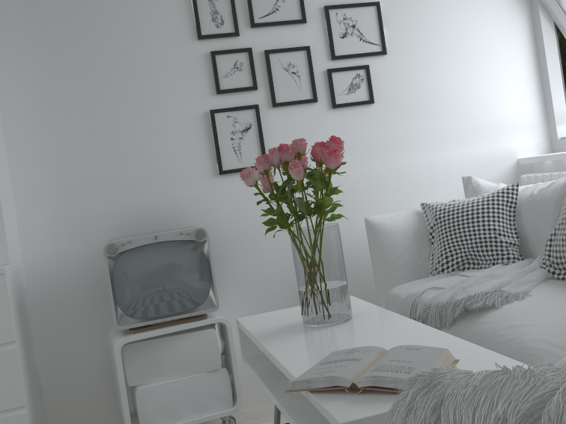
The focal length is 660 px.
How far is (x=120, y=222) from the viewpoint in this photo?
3.00 metres

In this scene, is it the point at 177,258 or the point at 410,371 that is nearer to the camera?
the point at 410,371

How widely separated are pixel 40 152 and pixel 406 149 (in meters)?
1.73

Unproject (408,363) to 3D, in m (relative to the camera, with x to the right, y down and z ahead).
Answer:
(0.27, 0.33, 1.46)

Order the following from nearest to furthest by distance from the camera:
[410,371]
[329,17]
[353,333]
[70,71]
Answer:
[410,371] → [353,333] → [70,71] → [329,17]

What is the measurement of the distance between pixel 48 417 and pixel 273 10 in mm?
2107

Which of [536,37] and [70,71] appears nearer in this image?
[70,71]

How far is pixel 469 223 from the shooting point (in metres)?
2.83

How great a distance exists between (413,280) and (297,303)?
579mm

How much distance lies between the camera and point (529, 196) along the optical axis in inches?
111

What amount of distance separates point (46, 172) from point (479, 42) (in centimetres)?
223

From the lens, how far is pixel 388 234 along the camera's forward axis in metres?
3.00

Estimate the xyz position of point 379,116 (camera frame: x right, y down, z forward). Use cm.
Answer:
(48, -48, 329)

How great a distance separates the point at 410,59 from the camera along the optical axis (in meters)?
3.32

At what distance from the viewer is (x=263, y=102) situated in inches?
124

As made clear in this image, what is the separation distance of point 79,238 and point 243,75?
1.05 meters

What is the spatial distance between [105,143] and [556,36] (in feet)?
7.79

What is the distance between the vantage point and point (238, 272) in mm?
3128

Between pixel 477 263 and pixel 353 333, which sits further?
pixel 477 263

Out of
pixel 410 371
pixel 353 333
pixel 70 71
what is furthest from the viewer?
pixel 70 71

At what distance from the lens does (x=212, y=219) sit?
10.2 feet

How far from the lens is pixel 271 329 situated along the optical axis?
217cm

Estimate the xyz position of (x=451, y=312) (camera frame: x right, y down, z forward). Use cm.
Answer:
(60, 36, 235)
